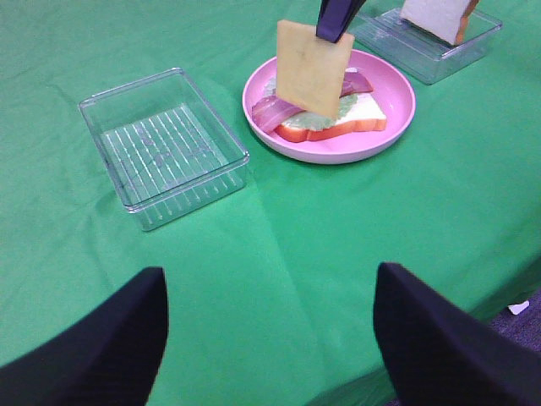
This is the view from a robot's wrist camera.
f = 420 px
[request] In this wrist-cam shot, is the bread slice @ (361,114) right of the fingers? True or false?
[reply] True
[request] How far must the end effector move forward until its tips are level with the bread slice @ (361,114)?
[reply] 39.6 cm
